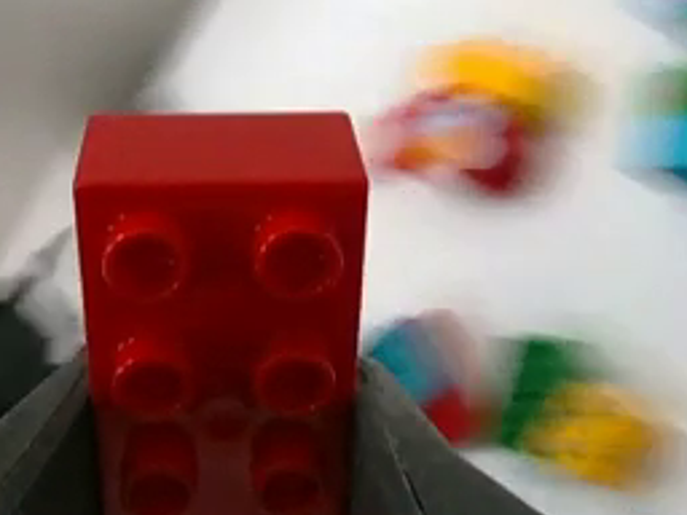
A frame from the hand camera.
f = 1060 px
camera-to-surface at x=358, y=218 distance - 11.4 centimeters
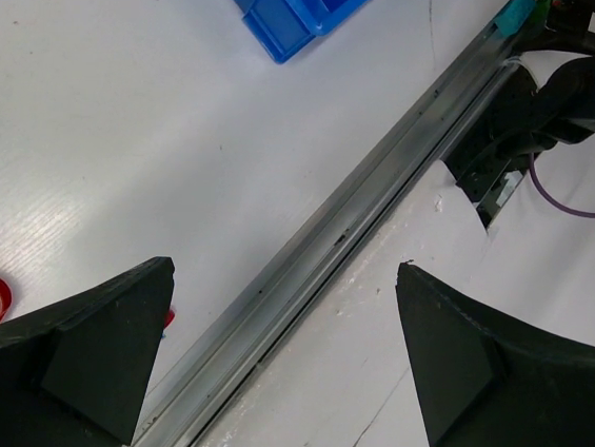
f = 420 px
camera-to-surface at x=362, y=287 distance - 44.3 centimeters
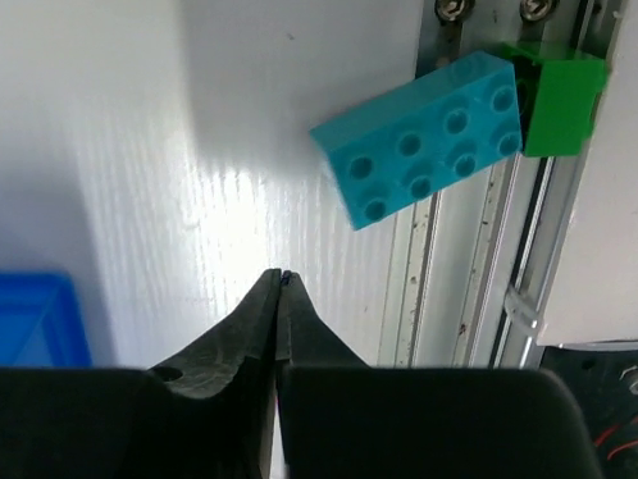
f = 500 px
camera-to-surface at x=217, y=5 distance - 14.6 centimeters
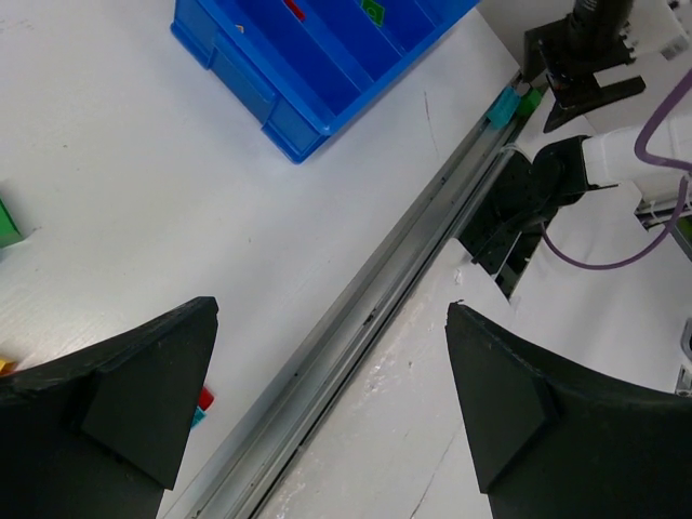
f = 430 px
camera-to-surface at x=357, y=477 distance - 42.8 centimeters
